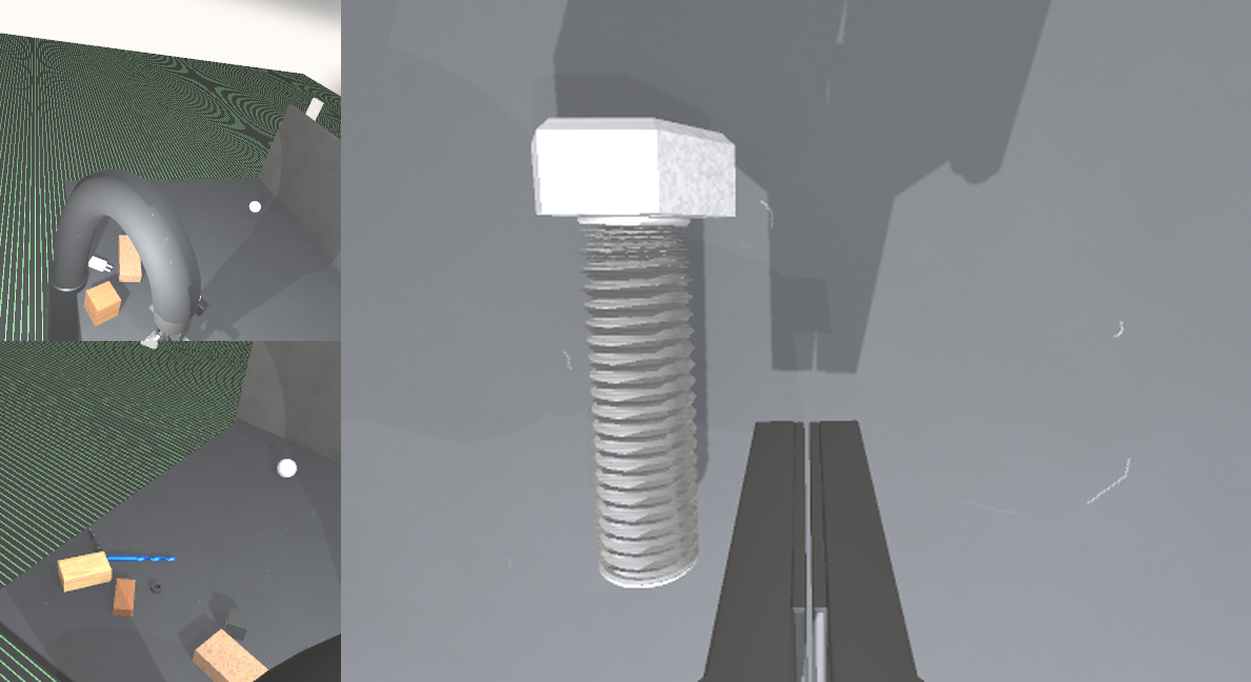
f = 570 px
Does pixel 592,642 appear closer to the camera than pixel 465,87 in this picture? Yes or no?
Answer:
No
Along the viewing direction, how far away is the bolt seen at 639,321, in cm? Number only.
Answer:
10
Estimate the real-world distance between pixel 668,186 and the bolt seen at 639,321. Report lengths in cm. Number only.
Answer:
2
